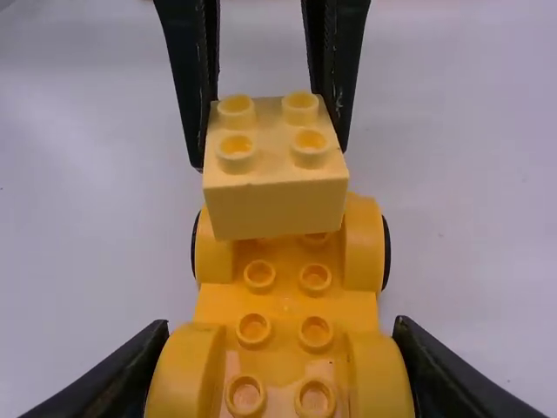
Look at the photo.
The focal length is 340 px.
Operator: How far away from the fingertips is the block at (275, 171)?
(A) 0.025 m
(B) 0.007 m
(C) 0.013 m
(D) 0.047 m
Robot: D
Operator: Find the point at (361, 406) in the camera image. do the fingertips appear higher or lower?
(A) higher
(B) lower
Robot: A
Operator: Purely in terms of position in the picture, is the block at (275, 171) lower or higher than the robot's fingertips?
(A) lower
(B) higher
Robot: B
